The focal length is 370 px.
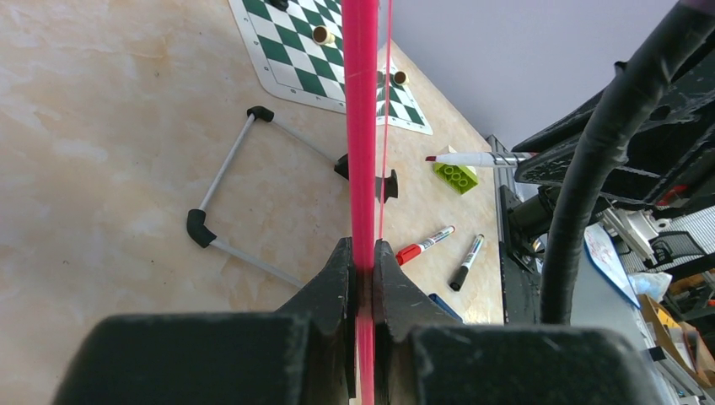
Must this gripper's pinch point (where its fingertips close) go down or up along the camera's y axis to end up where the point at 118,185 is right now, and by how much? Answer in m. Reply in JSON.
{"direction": "up", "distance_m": 0.030}

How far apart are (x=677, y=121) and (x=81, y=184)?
324 mm

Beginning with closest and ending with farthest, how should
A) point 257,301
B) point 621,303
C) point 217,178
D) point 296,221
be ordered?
point 257,301 → point 217,178 → point 296,221 → point 621,303

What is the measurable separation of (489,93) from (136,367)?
2.899 feet

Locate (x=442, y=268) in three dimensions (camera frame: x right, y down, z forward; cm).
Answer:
(8.9, 7.4, 41.1)

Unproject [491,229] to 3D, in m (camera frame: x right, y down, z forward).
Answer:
(0.202, 0.041, 0.572)

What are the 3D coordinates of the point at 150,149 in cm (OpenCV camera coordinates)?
(-14.1, -3.5, 23.9)

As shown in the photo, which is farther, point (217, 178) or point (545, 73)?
point (545, 73)

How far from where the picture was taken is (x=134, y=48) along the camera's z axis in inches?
10.81

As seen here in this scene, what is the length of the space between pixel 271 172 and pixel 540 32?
26.70 inches

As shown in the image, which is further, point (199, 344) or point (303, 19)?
point (303, 19)

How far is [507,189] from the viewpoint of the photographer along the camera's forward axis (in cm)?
69.0

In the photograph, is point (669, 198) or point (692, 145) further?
point (669, 198)

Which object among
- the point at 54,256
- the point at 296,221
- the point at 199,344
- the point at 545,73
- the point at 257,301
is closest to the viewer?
the point at 199,344

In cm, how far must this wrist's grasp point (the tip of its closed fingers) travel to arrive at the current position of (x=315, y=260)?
14.7

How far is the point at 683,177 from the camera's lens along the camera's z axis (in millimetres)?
207

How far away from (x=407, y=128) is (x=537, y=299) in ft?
1.05

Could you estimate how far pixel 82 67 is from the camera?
0.775 ft

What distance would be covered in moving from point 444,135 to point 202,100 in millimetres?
452

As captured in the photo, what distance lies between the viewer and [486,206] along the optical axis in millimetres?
607

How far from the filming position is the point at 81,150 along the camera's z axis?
20.9 cm

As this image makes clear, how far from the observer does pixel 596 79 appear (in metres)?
0.75

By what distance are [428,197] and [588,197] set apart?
0.40m

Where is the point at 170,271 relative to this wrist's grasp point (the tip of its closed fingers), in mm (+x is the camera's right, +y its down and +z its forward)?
(-111, 20, 59)

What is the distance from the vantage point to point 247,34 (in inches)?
15.40

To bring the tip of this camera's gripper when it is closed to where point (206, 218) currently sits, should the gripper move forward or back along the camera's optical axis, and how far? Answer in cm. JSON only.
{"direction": "forward", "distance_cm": 9.3}

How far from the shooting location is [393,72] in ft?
2.11
